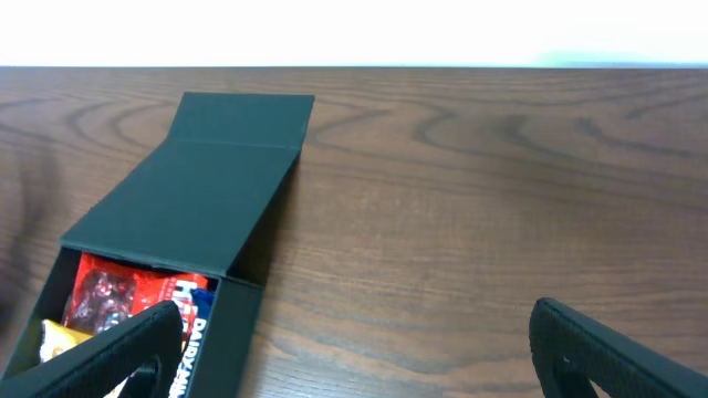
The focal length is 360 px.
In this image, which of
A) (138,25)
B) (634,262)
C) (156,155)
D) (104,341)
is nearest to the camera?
(104,341)

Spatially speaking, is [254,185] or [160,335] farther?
[254,185]

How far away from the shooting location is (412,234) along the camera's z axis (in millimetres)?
369

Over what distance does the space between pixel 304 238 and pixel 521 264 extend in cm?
21.9

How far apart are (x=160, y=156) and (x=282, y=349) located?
28.7 cm

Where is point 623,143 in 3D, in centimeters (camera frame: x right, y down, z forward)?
(27.1, -5.4, 35.3)

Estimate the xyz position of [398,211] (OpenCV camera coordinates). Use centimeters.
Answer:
(5.1, 1.6, 38.0)

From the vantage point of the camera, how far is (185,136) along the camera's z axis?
48.0 cm

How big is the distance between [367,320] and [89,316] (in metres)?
0.28

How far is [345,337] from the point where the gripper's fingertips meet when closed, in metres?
0.27

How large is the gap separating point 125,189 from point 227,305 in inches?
8.06

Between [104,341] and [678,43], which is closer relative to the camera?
[104,341]

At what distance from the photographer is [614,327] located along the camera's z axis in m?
0.30

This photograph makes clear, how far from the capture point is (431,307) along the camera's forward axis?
340 mm

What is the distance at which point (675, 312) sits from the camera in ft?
0.97

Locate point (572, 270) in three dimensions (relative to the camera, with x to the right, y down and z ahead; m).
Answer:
(0.202, 0.067, 0.324)

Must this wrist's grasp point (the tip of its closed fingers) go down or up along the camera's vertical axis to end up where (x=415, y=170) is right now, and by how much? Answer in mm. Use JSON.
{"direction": "up", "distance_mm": 63}

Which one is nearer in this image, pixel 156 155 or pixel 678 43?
pixel 678 43

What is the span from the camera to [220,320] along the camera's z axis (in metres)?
0.32

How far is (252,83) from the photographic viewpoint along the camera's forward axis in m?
0.49

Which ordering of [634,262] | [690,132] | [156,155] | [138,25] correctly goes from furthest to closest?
[138,25] → [156,155] → [690,132] → [634,262]

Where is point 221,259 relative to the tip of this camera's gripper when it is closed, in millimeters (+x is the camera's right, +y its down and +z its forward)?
(-115, 21, 226)

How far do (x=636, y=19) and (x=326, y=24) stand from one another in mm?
322

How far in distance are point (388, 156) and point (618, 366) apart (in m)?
0.35

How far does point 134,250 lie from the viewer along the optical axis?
34.2 cm

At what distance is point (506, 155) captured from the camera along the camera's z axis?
0.38m

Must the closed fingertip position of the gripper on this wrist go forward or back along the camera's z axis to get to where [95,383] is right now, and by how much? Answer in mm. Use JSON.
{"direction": "back", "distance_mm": 26}
